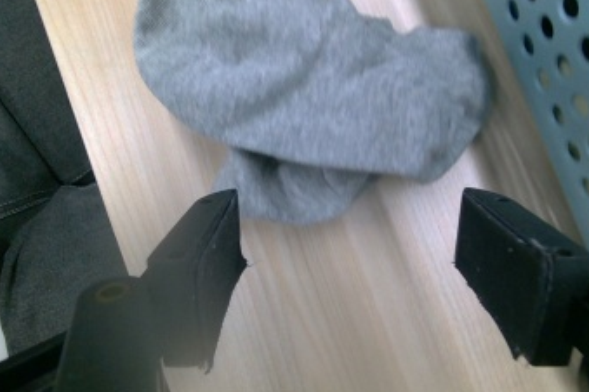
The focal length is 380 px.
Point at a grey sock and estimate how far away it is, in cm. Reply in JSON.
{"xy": [343, 101], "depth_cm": 14.2}
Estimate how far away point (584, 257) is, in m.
0.066
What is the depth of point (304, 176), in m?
0.157
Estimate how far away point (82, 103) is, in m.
0.189
